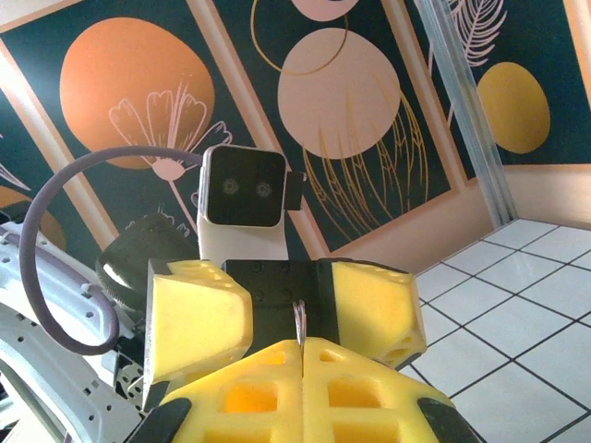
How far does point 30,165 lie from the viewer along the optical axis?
64.2cm

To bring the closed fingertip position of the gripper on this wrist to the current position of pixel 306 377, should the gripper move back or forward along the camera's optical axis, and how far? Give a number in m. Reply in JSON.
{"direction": "back", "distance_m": 0.023}

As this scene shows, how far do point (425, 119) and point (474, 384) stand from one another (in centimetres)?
53.5

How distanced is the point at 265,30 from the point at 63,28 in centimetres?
34.9

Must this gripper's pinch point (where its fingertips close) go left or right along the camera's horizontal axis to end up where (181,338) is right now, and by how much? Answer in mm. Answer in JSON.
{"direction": "left", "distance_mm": 35}

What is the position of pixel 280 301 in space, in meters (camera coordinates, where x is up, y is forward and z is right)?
(-0.039, 0.187, -0.008)

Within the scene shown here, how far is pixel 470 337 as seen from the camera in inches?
20.51

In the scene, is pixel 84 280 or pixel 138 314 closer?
pixel 138 314

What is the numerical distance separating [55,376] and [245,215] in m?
0.321

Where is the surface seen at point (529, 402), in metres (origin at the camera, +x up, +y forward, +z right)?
(-0.192, 0.391, 0.254)

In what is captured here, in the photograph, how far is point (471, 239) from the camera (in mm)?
828

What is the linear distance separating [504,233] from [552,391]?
419 millimetres

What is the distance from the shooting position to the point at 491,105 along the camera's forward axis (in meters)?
0.731

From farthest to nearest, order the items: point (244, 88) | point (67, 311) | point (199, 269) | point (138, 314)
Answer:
1. point (244, 88)
2. point (67, 311)
3. point (138, 314)
4. point (199, 269)

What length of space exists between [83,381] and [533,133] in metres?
0.798

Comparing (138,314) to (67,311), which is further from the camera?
(67,311)

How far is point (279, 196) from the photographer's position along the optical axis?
0.669 feet

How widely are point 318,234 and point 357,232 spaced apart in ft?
0.285

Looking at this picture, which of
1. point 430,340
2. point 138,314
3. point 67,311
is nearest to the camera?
point 138,314

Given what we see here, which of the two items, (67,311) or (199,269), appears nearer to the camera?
(199,269)

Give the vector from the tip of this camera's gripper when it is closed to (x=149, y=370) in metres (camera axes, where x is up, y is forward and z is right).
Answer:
(-0.010, 0.018, -0.047)

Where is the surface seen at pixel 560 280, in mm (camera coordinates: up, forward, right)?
(-83, 544, 401)

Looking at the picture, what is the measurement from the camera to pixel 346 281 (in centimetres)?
16.8

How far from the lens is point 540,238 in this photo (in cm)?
66.8

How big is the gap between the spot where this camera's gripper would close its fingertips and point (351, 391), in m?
0.024

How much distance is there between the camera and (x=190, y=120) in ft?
2.240

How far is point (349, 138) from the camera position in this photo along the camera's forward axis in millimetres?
747
